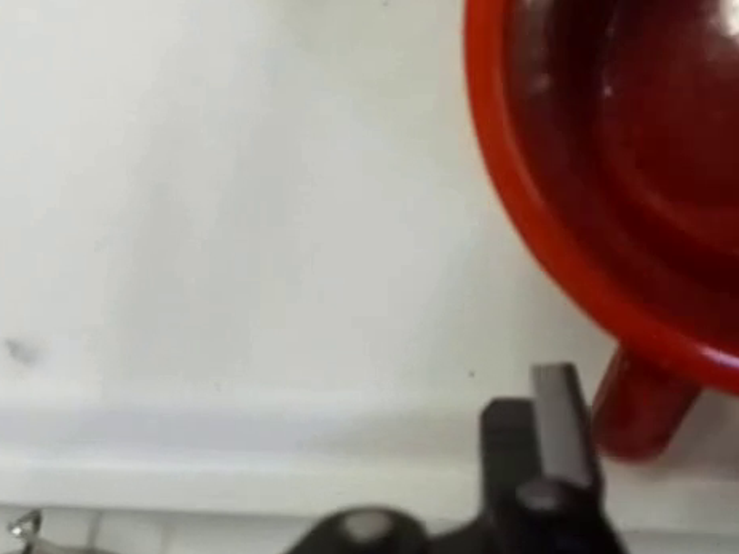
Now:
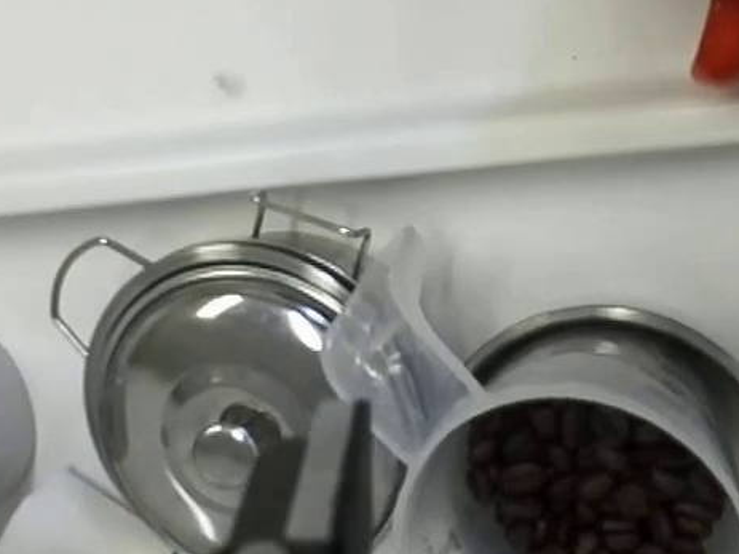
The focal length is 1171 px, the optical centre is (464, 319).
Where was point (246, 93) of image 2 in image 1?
[44, 365]
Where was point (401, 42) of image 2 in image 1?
[249, 328]
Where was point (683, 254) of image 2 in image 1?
out of view
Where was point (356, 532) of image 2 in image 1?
on the gripper
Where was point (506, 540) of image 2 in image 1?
out of view
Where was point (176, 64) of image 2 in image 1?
out of view
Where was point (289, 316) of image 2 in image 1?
out of view
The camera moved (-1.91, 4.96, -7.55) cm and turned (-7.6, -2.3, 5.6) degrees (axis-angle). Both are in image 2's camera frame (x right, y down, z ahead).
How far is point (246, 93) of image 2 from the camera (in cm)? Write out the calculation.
Same point in image 1: (44, 365)
Lens distortion: small
Without the rotation = (44, 365) rotated by (7.6, 2.3, -5.6) degrees = (95, 248)
Shift in y = 248 - 93 = 155 px
Pixels from centre = 248 - 319 = -71 px
Depth = (focal length × move down - pixels from centre × move ahead) / shift = (1171 × 4.96 - (-71) × (-7.55)) / 155 = (5808.16 - 536.05) / 155 = 5272.11 / 155 = 34.0 cm
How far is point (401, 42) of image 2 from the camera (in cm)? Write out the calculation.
Same point in image 1: (249, 328)
Lens distortion: small
Without the rotation = (249, 328) rotated by (7.6, 2.3, -5.6) degrees = (290, 191)
Shift in y = 191 - 42 = 149 px
Pixels from centre = 191 - 319 = -128 px
Depth = (focal length × move down - pixels from centre × move ahead) / shift = (1171 × 4.96 - (-128) × (-7.55)) / 149 = (5808.16 - 966.4) / 149 = 4841.76 / 149 = 32.5 cm
